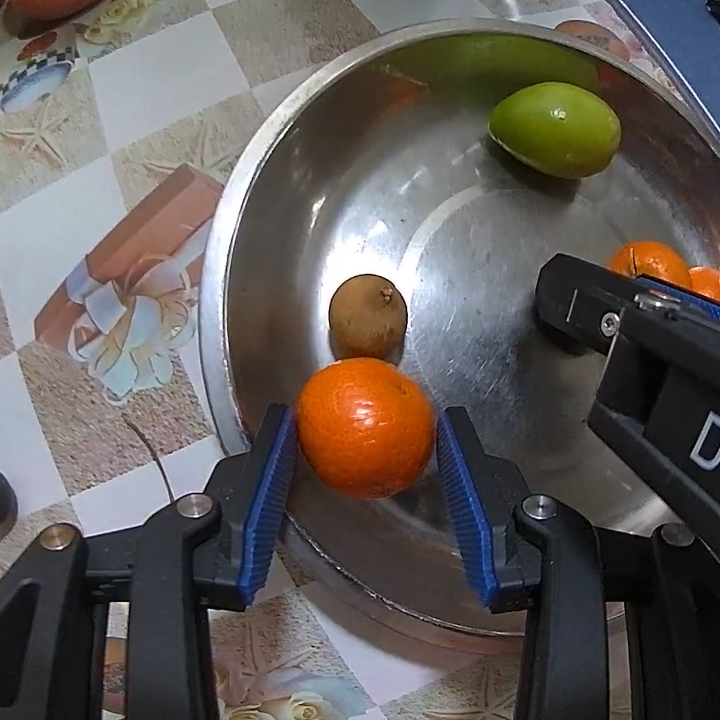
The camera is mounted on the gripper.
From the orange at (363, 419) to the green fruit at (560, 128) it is 128 mm.
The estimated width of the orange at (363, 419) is 34 mm.
